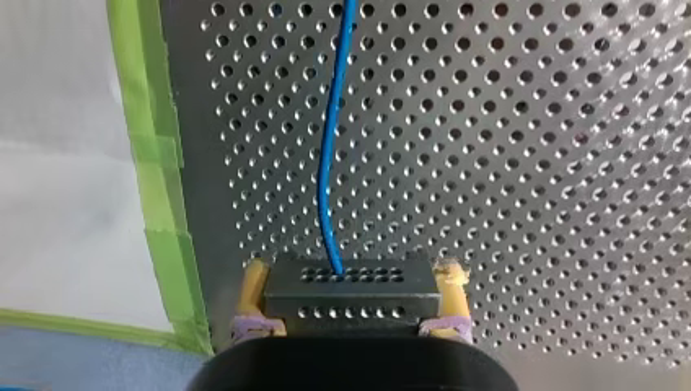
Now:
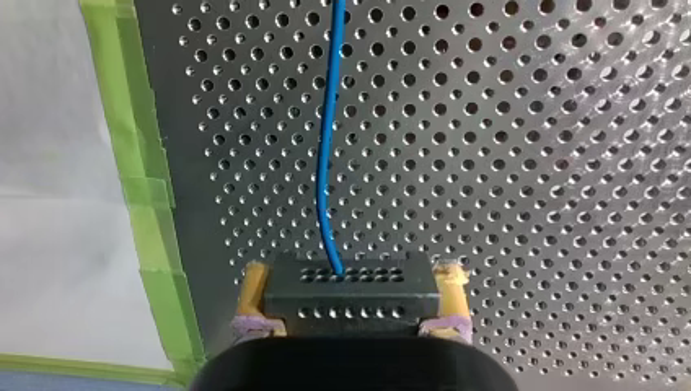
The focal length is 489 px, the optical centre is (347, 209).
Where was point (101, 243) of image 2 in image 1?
[107, 201]
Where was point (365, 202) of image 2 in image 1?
[377, 170]
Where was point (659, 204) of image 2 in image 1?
[677, 184]
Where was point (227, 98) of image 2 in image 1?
[241, 55]
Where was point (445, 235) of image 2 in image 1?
[457, 207]
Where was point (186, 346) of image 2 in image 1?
[188, 308]
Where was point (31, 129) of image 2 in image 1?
[39, 80]
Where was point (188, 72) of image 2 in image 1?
[202, 26]
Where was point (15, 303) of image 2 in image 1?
[18, 259]
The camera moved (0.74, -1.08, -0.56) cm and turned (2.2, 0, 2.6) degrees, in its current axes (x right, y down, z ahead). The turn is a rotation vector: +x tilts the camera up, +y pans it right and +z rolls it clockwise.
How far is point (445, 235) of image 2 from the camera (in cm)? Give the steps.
Same point in image 1: (457, 207)
Lens distortion: small
Without the rotation = (457, 207) rotated by (-2.2, 0, -2.6) degrees = (457, 221)
Parallax in y = 221 - 235 = -14 px
Pixels from centre = 221 - 209 = 12 px
Depth = (focal length · move down - pixels from centre · move ahead) / parallax = (489 · (-1.08) - 12 · (-0.56)) / (-14) = (-528.12 - (-6.72)) / (-14) = -521.4 / (-14) = 37.2 cm
